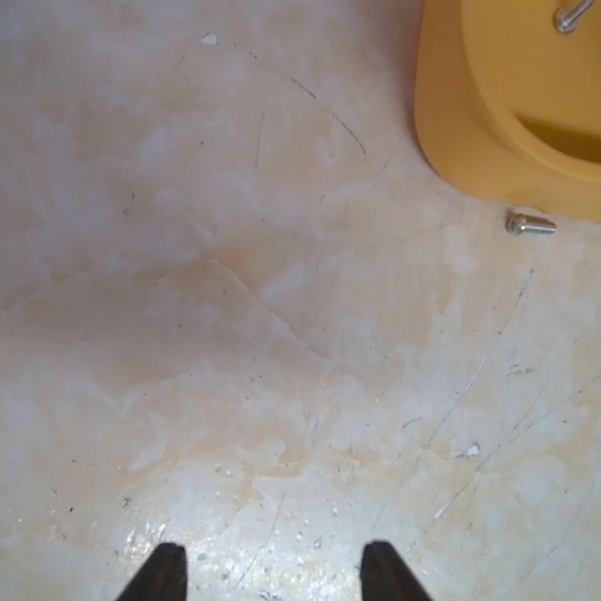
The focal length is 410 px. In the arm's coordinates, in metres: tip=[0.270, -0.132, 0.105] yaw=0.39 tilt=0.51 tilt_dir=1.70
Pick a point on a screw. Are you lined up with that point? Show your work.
Screw: at (521, 223)
Going straight down, the gripper lands at: (237, 456)
Error right in the picture ≈ 0.140 m
Error up in the picture ≈ 0.104 m
Picture right, in the arm's axes = (cos(yaw), sin(yaw)) = (cos(0.39), sin(0.39)) = (0.925, 0.380)
Picture up, in the arm's axes = (-sin(yaw), cos(yaw)) = (-0.380, 0.925)
Move = error right × picture right + error up × picture up = 0.140 × (0.925, 0.380) + 0.104 × (-0.380, 0.925) = (0.090, 0.149) m
Goal = tip + move = (0.270, -0.132) + (0.090, 0.149) = (0.360, 0.017) m
Length of the move = √(0.090² + 0.149²) = 0.174 m
Lined up (within 0.02 m)? 0.174 ≥ 0.02, so no
